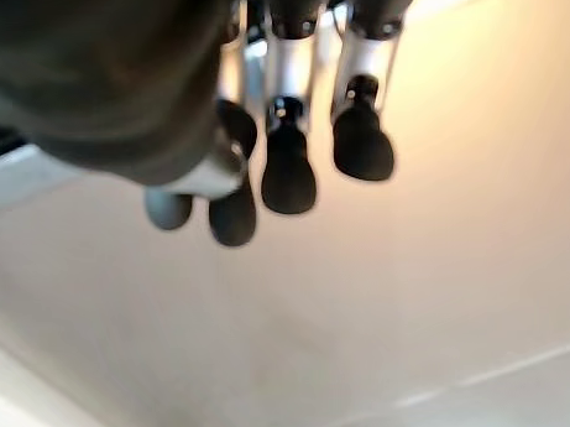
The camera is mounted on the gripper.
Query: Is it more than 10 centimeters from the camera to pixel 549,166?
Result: Yes.
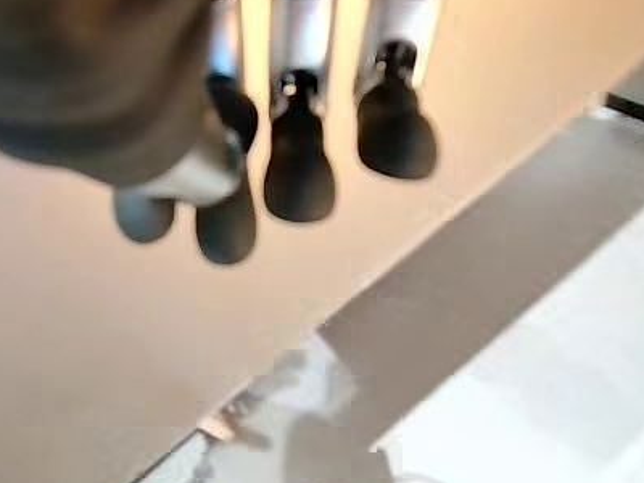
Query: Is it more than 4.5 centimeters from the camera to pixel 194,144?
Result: Yes.
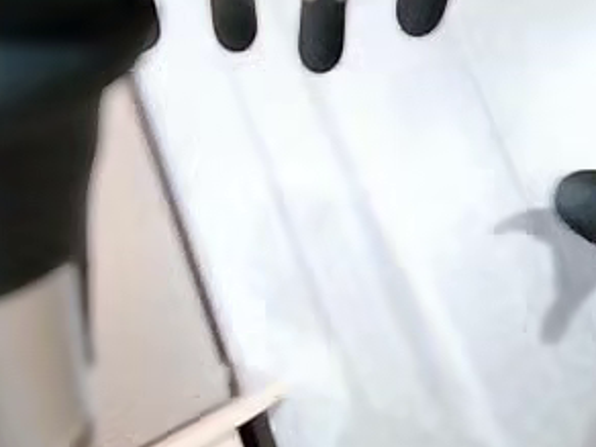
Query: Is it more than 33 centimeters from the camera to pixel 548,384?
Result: Yes.
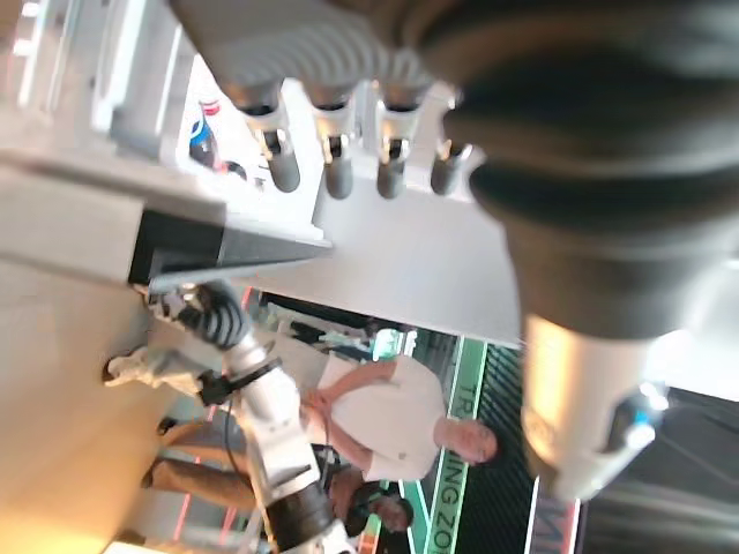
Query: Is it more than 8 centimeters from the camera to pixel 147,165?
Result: Yes.
